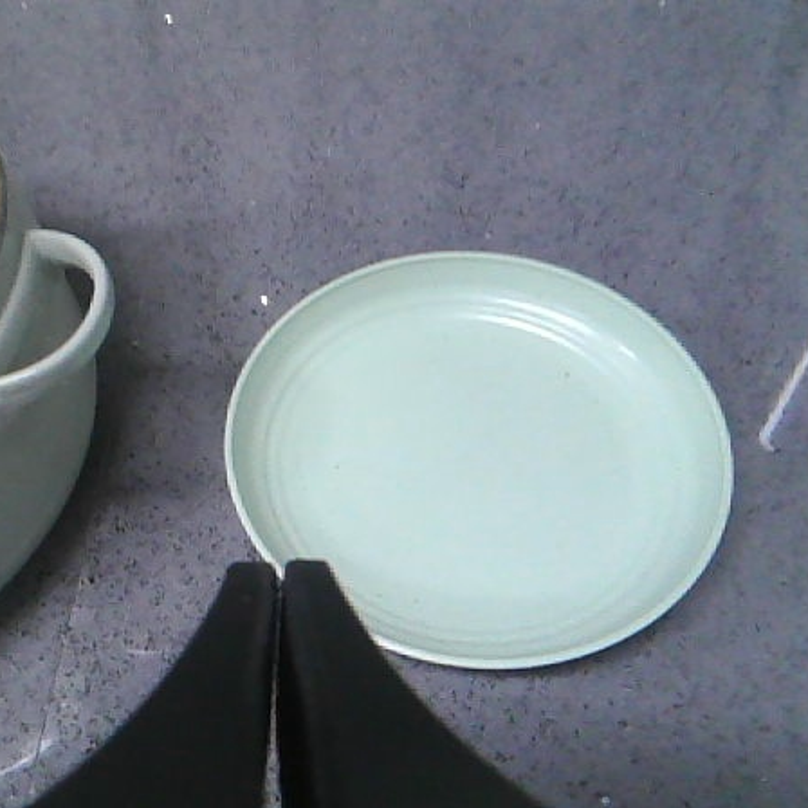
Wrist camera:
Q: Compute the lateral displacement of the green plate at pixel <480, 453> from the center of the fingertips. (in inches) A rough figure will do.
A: Probably 3 in to the right.
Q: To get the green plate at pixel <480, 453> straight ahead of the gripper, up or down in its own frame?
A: Move down.
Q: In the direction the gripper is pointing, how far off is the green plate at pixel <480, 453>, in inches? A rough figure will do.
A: 9 in or so.
